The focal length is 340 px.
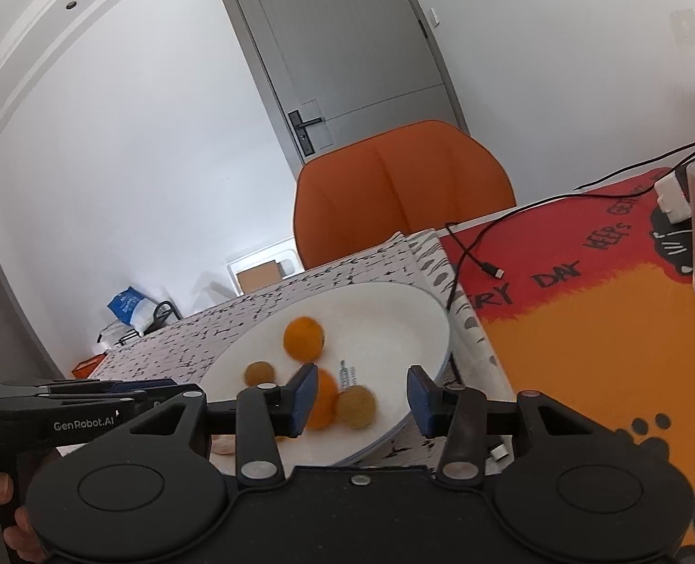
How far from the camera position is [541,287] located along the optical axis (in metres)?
0.28

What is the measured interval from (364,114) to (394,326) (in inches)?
59.53

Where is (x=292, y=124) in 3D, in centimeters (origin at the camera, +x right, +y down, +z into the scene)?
(-27.3, -77.3, 154.6)

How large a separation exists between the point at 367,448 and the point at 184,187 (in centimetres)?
186.5

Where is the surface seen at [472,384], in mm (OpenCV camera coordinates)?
(78, 64, 197)

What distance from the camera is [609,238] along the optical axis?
29.3 centimetres

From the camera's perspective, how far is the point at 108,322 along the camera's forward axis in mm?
1998

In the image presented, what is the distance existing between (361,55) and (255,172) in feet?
2.61

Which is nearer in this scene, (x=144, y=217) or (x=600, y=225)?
(x=600, y=225)

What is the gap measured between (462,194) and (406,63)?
3.701ft

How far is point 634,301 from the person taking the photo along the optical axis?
20.4 centimetres

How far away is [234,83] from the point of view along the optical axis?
1.45 m

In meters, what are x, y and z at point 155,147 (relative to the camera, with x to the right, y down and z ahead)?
(-1.058, -0.742, 1.571)

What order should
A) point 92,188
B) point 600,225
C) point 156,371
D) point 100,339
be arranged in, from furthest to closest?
point 100,339, point 92,188, point 156,371, point 600,225

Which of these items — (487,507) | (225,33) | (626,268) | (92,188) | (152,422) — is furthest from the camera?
(92,188)

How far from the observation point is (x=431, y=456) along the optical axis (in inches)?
6.78

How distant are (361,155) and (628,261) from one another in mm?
625

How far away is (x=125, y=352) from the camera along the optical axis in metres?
0.56

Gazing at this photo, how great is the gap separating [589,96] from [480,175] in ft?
1.21

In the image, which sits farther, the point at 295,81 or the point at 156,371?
the point at 295,81

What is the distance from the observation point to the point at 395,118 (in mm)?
1529

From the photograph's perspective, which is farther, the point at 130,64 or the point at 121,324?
the point at 121,324

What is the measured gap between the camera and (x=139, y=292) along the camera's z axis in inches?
75.43
